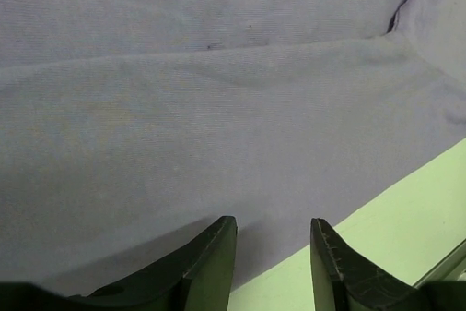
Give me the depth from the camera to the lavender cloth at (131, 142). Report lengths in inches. 5.1
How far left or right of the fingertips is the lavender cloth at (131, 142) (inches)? left by 2.0
